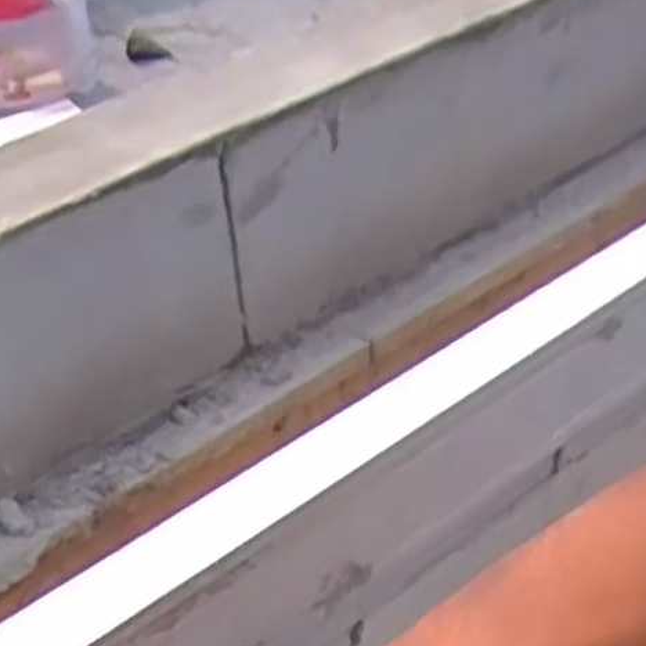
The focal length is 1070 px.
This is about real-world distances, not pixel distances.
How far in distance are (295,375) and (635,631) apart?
59.2cm

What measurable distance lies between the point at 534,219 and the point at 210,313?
34.6 centimetres

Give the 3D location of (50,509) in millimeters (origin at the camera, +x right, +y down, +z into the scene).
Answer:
(-196, 135, 783)

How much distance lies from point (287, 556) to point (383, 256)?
549mm

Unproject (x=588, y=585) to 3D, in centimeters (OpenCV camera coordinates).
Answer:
(8.0, 7.9, 31.6)

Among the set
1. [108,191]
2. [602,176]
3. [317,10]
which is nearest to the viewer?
[108,191]

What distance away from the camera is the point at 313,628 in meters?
0.47

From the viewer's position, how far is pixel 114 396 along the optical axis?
2.656 feet

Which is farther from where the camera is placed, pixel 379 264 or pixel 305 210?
pixel 379 264

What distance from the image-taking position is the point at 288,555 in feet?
1.48

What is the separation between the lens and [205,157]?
2.502 feet

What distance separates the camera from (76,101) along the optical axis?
4.201 feet

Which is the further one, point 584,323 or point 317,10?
point 317,10

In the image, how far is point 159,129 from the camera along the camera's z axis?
30.17 inches

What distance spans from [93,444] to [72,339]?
0.09 m

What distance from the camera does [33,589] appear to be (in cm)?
76.6

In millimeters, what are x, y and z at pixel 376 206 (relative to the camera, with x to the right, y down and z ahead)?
(47, -100, 930)

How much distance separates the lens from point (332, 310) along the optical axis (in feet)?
3.10

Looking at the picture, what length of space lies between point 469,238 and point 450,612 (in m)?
0.68

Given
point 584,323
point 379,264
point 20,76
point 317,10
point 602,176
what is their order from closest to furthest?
point 584,323 → point 379,264 → point 602,176 → point 20,76 → point 317,10

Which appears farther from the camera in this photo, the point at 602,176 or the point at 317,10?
the point at 317,10

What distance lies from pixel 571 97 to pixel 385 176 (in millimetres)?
219

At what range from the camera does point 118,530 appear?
80.2 centimetres
